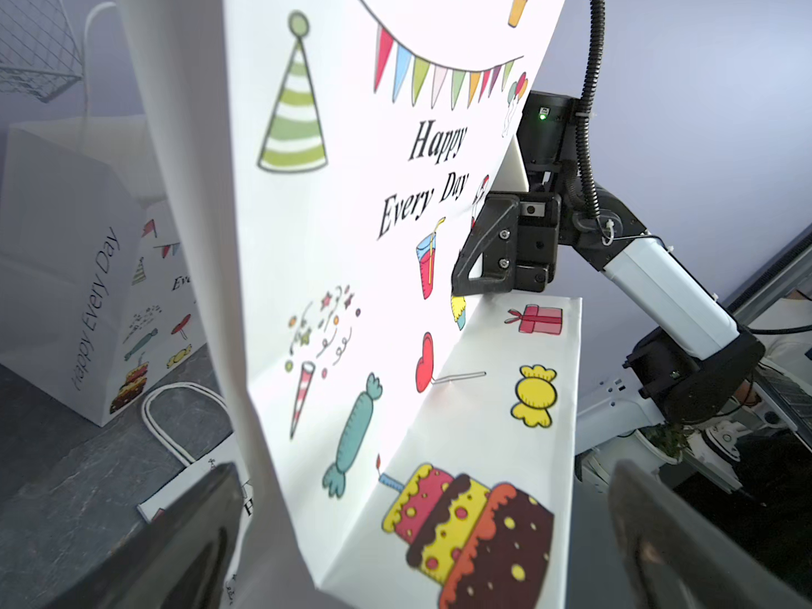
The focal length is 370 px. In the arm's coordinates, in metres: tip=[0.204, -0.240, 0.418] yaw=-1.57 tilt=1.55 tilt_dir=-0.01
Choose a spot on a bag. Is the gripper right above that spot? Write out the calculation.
Bag: pixel (96, 325)
Going straight down, the gripper lands at: (340, 578)
Error right in the image ≈ -0.215 m
Error up in the image ≈ 0.242 m
Image right, in the arm's axes = (cos(yaw), sin(yaw)) = (cos(-1.57), sin(-1.57)) = (0.001, -1.000)
Image up, in the arm's axes = (-sin(yaw), cos(yaw)) = (1.000, 0.001)
Move = error right × image right + error up × image up = -0.215 × (0.001, -1.000) + 0.242 × (1.000, 0.001) = (0.242, 0.215) m
New position = tip + move = (0.204, -0.240) + (0.242, 0.215) = (0.446, -0.025) m
Length of the move = √(0.242² + 0.215²) = 0.324 m
Lined up (within 0.02 m)? 0.324 ≥ 0.02, so no
